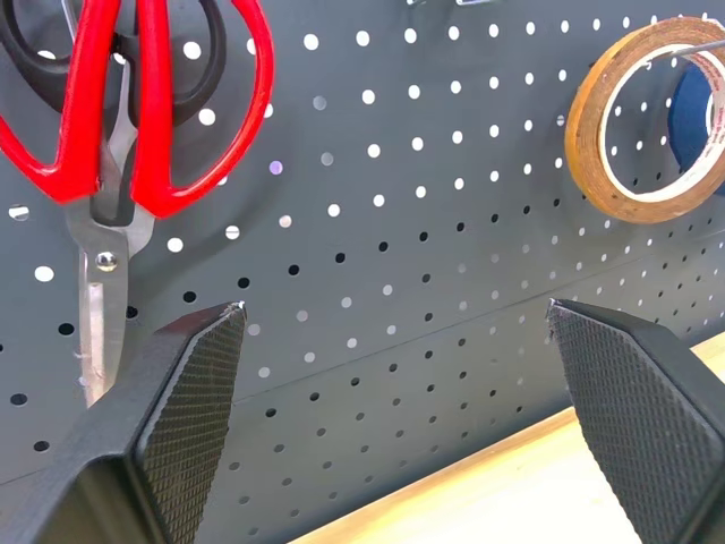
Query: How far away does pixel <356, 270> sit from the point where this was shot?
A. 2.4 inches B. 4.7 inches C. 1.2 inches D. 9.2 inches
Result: D
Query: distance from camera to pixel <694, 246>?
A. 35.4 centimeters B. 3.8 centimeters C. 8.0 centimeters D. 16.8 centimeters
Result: A
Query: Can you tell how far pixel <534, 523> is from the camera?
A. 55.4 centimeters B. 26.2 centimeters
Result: B
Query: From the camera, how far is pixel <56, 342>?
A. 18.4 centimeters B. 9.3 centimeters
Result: A
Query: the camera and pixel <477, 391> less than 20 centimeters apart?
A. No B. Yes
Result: A
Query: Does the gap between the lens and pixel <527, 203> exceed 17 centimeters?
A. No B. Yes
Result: B
